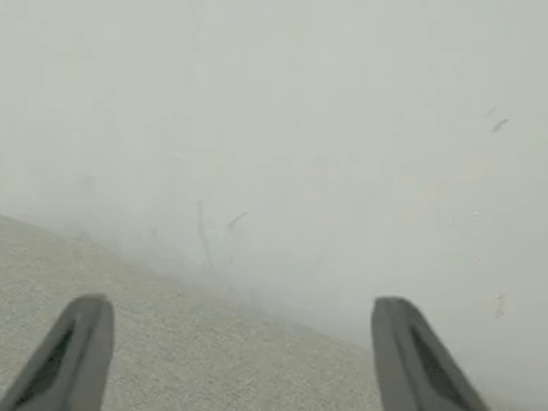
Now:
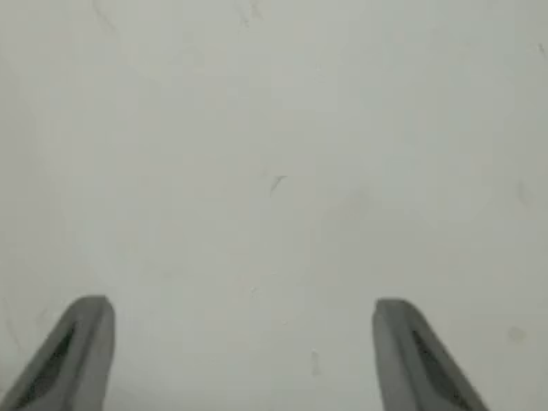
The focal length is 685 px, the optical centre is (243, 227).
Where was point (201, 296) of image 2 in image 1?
[395, 222]
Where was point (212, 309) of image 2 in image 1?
[403, 235]
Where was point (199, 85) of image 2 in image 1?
[436, 19]
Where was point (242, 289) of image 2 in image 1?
[439, 221]
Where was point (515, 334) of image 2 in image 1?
out of view
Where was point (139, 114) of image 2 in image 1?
[366, 41]
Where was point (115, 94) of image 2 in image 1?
[346, 20]
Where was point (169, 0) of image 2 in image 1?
out of view
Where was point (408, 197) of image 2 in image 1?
out of view
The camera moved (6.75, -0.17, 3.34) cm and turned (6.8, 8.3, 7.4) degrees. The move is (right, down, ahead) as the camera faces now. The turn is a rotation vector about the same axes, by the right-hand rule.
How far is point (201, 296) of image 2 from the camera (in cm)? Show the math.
Same point in image 1: (395, 222)
Lens distortion: small
Without the rotation = (395, 222) rotated by (-6.8, -8.3, -7.4) degrees = (297, 290)
Shift in x = 297 - 201 = 96 px
Pixels from centre = 297 - 243 = 54 px
Depth = (focal length * move right - pixels from centre * move ahead) / shift = (685 * 6.75 - 54 * 3.34) / 96 = (4623.75 - 180.36) / 96 = 4443.39 / 96 = 46.3 cm
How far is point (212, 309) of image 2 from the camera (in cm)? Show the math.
Same point in image 1: (403, 235)
Lens distortion: small
Without the rotation = (403, 235) rotated by (-6.8, -8.3, -7.4) degrees = (307, 302)
Shift in x = 307 - 212 = 95 px
Pixels from centre = 307 - 243 = 64 px
Depth = (focal length * move right - pixels from centre * move ahead) / shift = (685 * 6.75 - 64 * 3.34) / 95 = (4623.75 - 213.76) / 95 = 4409.99 / 95 = 46.4 cm
